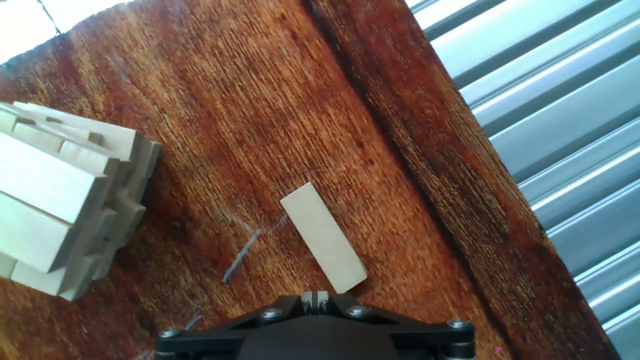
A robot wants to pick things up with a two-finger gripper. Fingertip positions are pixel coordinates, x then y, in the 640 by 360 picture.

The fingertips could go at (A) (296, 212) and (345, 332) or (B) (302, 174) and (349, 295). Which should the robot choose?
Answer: B

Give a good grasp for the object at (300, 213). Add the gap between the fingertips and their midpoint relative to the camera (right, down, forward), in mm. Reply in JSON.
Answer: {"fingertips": [[295, 254], [353, 218]], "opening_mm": 47, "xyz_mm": [1, 42, 314]}

